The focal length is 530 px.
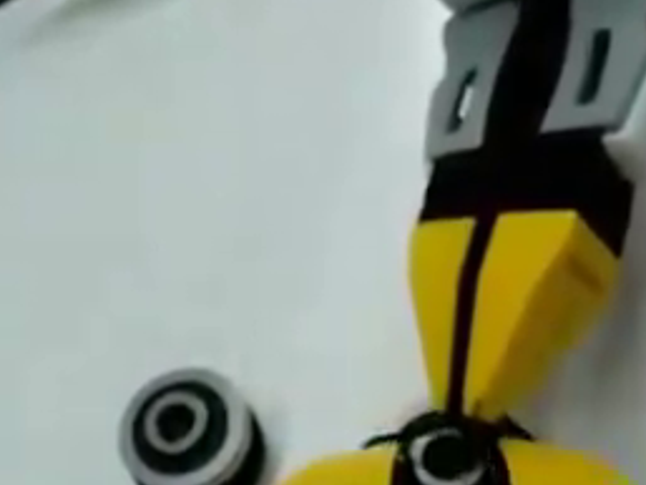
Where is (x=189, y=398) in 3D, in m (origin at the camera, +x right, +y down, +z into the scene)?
(-0.040, 0.045, 0.149)

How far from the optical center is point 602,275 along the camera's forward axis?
110 mm

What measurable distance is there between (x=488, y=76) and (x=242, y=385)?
124 mm

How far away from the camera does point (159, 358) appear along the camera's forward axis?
18.9 cm

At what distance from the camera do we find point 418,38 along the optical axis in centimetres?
35.7

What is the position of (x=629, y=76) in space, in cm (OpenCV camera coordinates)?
(6.7, -3.7, 10.0)

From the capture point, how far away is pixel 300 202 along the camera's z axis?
0.240 meters

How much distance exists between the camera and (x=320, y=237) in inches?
8.66

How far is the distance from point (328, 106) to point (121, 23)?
1.254 ft

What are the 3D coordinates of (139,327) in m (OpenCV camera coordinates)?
(-0.073, 0.034, 0.201)

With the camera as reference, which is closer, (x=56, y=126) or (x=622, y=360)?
(x=622, y=360)

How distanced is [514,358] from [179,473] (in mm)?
94

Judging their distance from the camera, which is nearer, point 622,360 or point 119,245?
point 622,360

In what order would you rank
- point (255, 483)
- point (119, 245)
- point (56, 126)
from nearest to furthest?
1. point (255, 483)
2. point (119, 245)
3. point (56, 126)

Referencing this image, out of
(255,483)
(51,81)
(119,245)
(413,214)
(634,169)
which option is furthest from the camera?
(51,81)

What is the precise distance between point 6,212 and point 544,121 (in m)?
0.304

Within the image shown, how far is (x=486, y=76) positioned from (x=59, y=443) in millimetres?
188

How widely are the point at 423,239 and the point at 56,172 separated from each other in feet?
0.869

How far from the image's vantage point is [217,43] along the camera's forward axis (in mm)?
418

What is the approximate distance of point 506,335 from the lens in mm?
107

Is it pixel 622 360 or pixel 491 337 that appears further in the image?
pixel 622 360

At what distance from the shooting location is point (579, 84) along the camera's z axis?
4.40 inches

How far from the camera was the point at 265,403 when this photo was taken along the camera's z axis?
167 mm
